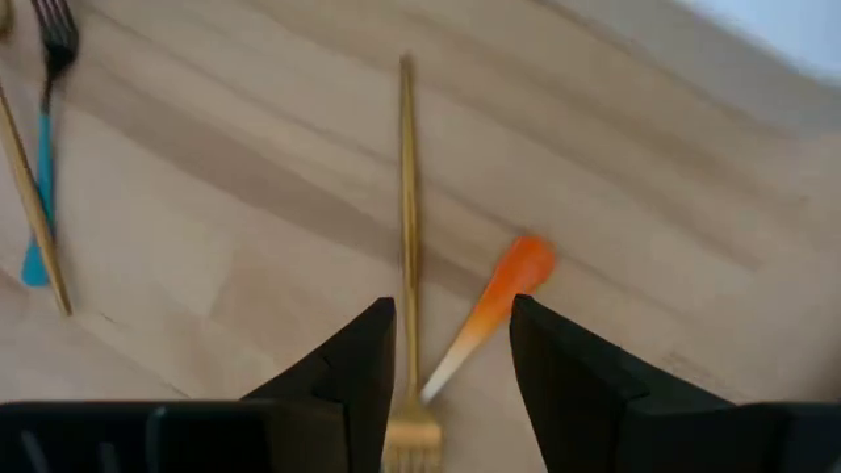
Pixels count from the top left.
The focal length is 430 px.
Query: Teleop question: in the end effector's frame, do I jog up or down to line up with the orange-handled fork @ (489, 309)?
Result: Down.
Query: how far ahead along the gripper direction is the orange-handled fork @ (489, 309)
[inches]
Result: 3.0 inches.
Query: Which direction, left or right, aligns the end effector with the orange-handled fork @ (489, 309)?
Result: Right.
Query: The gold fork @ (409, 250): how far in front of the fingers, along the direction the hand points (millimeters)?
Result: 89 millimeters.
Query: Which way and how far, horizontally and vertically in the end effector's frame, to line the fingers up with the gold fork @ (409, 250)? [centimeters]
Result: Left: 1.5 centimeters / down: 2.0 centimeters.
